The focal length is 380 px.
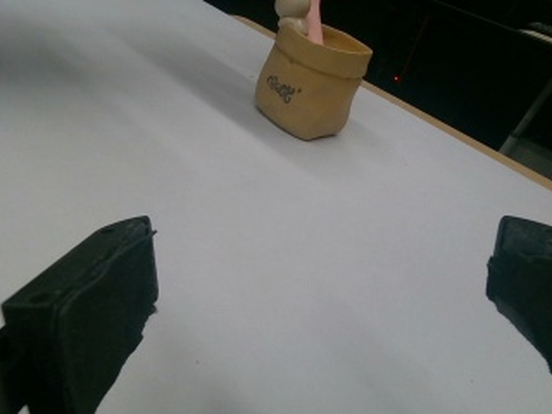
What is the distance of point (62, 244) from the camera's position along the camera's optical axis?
0.17 metres

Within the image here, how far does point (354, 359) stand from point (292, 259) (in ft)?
0.20

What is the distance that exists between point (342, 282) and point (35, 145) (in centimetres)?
19.1

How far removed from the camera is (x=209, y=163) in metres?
0.25

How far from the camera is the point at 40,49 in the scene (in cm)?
32.8

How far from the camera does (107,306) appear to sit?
0.07 m

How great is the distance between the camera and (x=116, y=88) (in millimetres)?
304

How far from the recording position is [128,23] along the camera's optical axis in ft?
1.45

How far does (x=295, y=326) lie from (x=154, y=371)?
0.198 feet

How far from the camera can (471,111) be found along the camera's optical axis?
5.115ft

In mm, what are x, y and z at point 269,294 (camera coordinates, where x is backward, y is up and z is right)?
(-176, -41, -3)

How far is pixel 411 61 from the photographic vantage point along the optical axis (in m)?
1.74

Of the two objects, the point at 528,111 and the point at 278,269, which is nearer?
the point at 278,269

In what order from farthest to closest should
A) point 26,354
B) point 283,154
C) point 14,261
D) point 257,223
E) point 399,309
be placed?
point 283,154 > point 257,223 > point 399,309 > point 14,261 > point 26,354

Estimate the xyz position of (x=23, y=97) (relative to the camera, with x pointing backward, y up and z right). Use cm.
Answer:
(-26.1, 7.5, -17.2)

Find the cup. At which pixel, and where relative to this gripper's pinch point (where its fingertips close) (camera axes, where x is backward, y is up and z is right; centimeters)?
(311, 81), offset (-17.2, 10.2, 1.4)

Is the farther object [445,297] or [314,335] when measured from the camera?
[445,297]

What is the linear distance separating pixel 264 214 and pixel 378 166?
132mm
